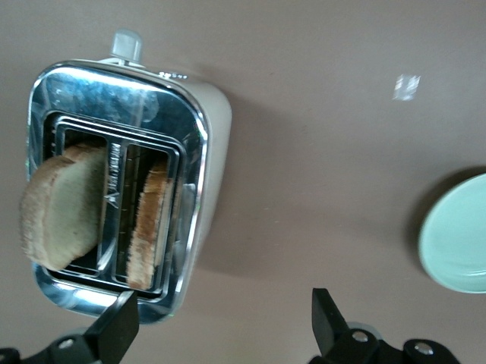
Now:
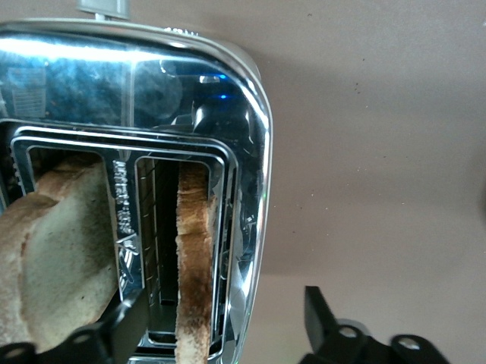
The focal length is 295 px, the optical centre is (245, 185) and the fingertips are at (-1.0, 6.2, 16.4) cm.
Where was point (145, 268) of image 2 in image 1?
[121, 220]
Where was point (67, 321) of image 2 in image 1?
[63, 243]
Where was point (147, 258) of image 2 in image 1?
[123, 218]
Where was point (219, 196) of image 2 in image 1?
[173, 175]
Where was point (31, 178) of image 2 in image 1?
[62, 148]
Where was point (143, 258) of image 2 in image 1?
[121, 215]
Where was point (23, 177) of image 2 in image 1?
[57, 146]
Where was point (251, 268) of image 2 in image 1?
[190, 226]
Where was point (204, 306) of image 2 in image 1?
[151, 234]
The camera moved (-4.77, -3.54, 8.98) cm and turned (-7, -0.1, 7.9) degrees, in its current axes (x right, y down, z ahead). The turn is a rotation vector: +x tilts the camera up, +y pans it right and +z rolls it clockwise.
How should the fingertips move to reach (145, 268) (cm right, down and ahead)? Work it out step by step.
In image 1: (121, 220)
Lens distortion: small
Without the rotation = (121, 220) rotated by (7, 0.1, -7.9) degrees = (126, 200)
Disparity in y = 200 - 268 = -68 px
Pixels from centre = 200 - 185 = 15 px
Depth = (focal length * move down - pixels from centre * move ahead) / disparity = (295 * (-3.54) - 15 * 8.98) / (-68) = (-1044.3 - 134.7) / (-68) = -1179 / (-68) = 17.3 cm
Right of the camera = (x - centre x) * depth / focal length = (145 - 245) * 17.3 / 295 = -5.9 cm
Down from the camera = (y - centre y) * depth / focal length = (268 - 185) * 17.3 / 295 = 4.9 cm
Offset = (right, down, depth) - fingertips = (-5.9, 4.9, 17.3) - (-1.0, 6.2, 16.4) = (-4.9, -1.3, 0.9) cm
If I closed now, would that point be between the fingertips? maybe
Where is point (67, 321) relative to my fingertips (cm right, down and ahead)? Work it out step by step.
In image 1: (63, 243)
Lens distortion: small
Without the rotation = (63, 243) rotated by (7, 0.1, -7.9) degrees = (75, 230)
Disparity in y = 230 - 321 = -91 px
Pixels from centre = 230 - 185 = 45 px
Depth = (focal length * move down - pixels from centre * move ahead) / disparity = (295 * (-3.54) - 45 * 8.98) / (-91) = (-1044.3 - 404.1) / (-91) = -1448.4 / (-91) = 15.9 cm
Right of the camera ≈ -9.8 cm
Down from the camera ≈ 7.4 cm
Offset = (right, down, depth) - fingertips = (-9.8, 7.4, 15.9) - (-1.0, 6.2, 16.4) = (-8.8, 1.2, -0.5) cm
If I closed now, would that point be between the fingertips? no
